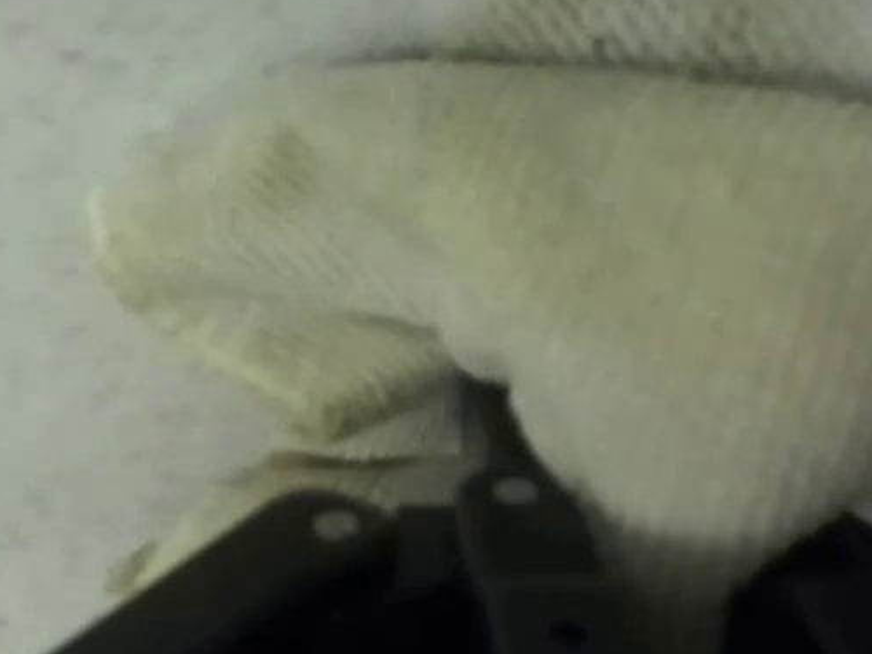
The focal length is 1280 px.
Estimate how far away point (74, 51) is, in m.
0.154
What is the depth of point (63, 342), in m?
0.180
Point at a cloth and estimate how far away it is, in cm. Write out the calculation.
Position in the image: (714, 192)
Opposite edges: (441, 4), (789, 542)
Apparent span = √((789 - 441)² + (542 - 4)²) = 641 px
Real span ≈ 6.8 cm
Depth = focal length × real span / apparent span = 1280 × 6.8 / 641 = 13.6 cm
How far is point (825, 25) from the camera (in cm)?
13.6
